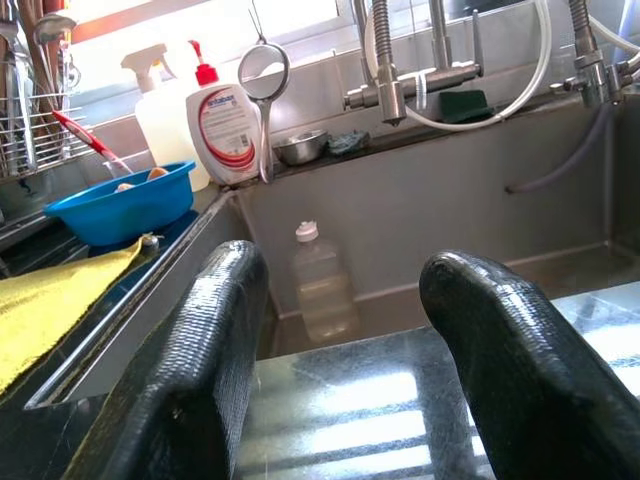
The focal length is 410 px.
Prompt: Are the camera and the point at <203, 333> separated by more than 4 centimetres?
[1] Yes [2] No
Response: [1] Yes

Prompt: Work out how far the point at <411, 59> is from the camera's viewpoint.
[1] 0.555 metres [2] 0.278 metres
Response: [1] 0.555 metres

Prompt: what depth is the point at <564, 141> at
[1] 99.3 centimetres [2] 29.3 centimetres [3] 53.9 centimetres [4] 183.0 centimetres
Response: [3] 53.9 centimetres

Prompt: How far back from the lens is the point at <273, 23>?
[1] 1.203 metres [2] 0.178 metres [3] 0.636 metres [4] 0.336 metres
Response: [3] 0.636 metres

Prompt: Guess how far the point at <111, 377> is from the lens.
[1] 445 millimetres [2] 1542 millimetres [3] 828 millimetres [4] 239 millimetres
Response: [4] 239 millimetres

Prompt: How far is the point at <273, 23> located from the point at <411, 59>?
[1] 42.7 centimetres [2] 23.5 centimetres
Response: [2] 23.5 centimetres

